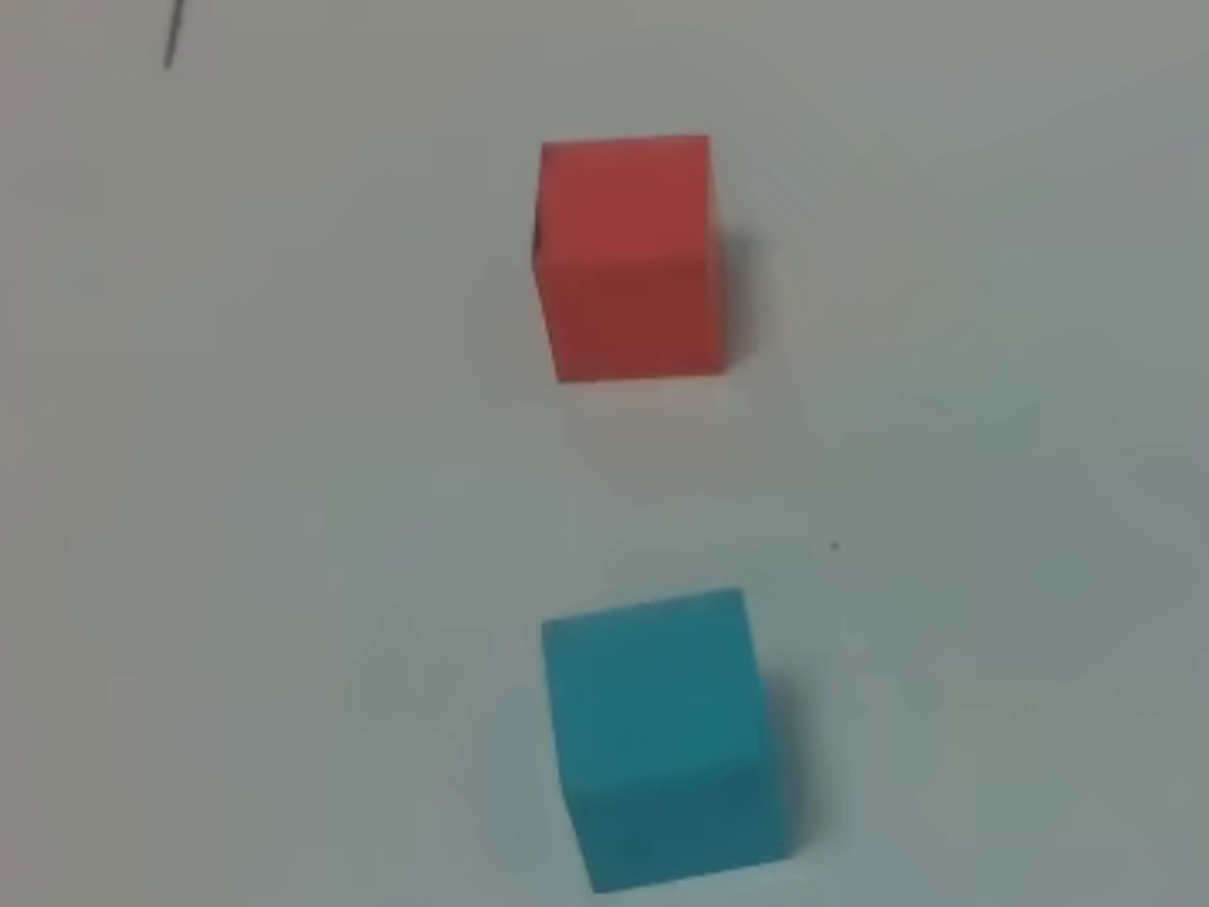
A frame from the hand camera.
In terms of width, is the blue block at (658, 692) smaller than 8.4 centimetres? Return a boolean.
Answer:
True
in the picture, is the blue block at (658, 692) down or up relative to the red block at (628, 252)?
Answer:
Down.
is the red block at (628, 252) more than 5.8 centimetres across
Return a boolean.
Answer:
False
